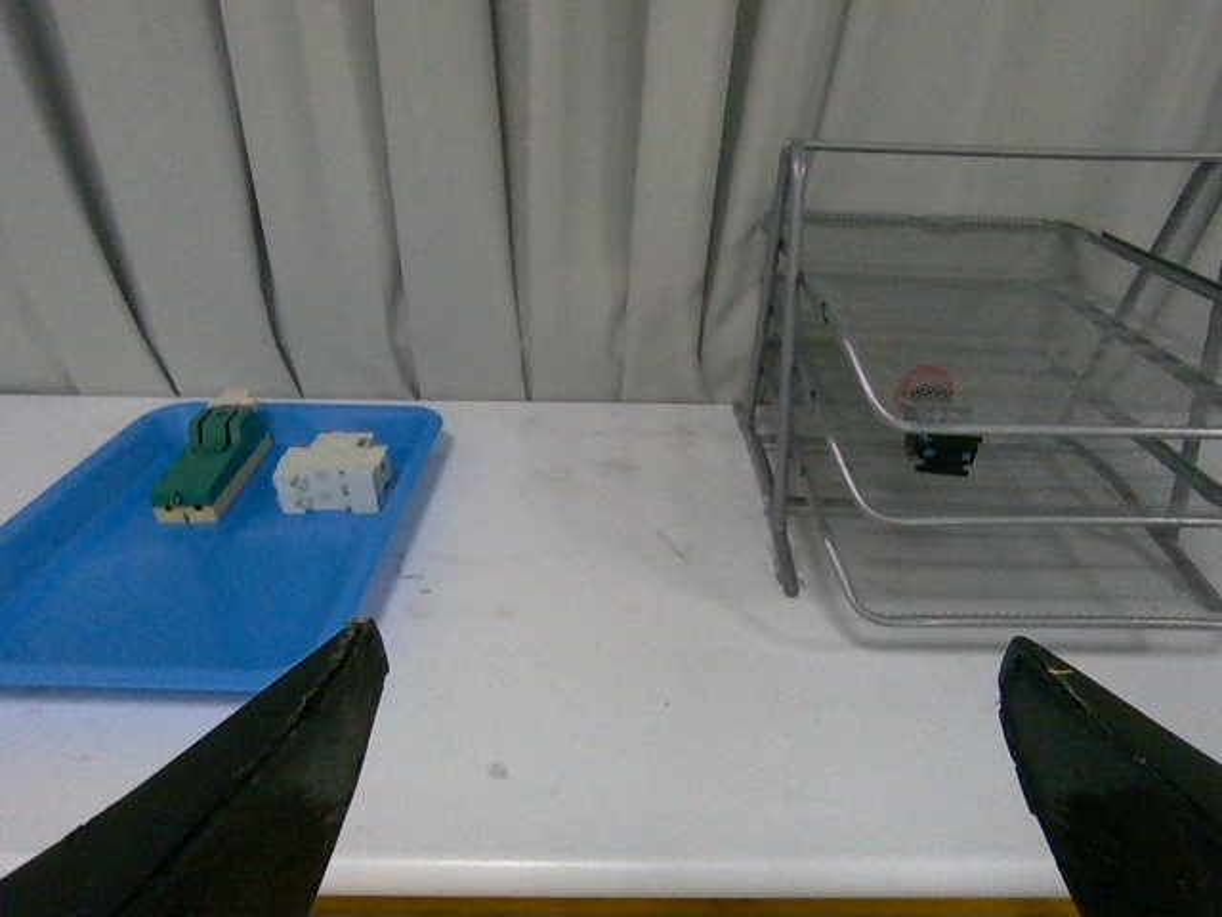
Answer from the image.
Q1. Please work out how wide the white block at (335,478) is.
A1. 3.4 inches

Q2. I want to know how far the flat blue plastic tray at (172,574) is from the camera.
A2. 20.3 inches

Q3. What's the depth of the green switch block at (210,459) in this frame?
A3. 23.2 inches

